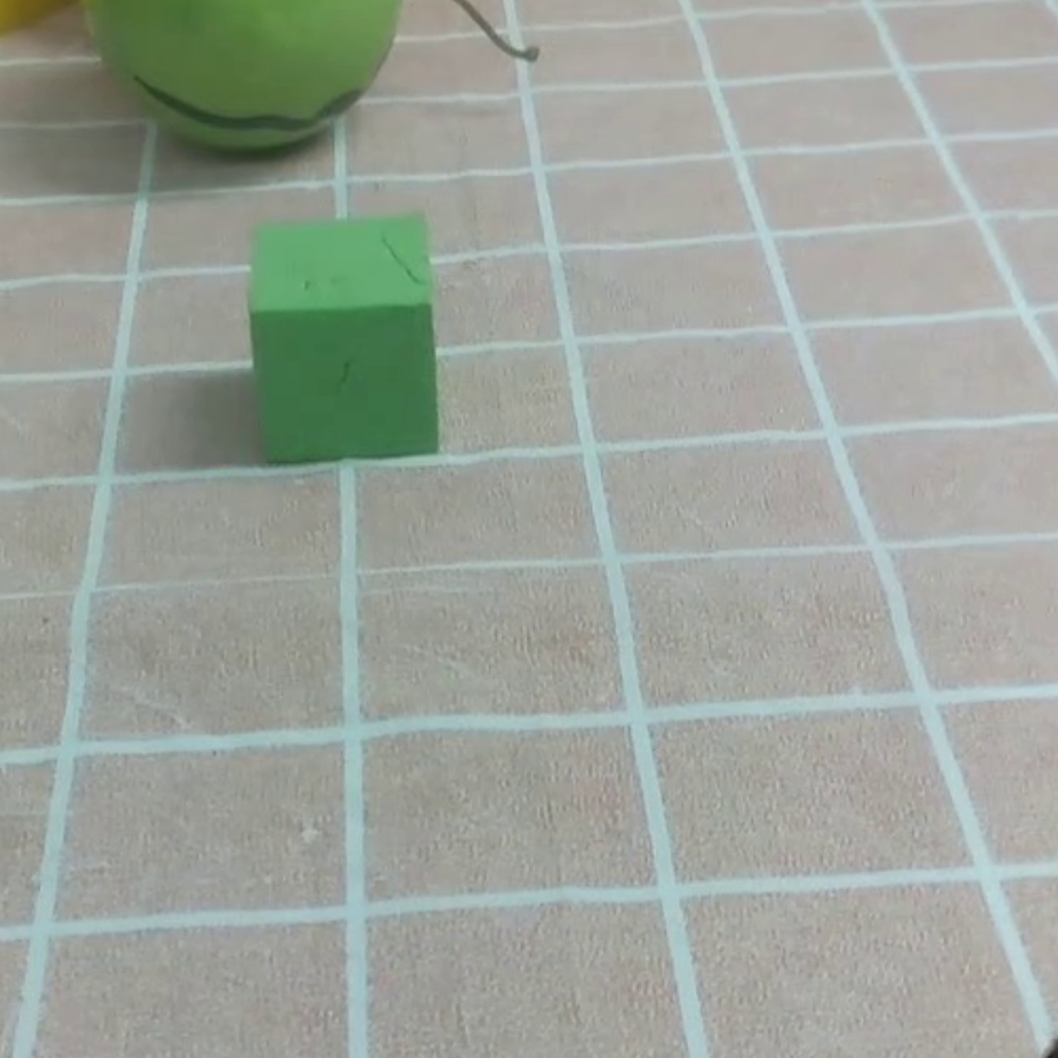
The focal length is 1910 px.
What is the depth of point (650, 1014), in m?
0.281
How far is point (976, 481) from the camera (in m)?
0.370
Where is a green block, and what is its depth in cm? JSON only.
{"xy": [341, 343], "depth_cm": 36.8}
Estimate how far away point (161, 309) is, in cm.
43.0
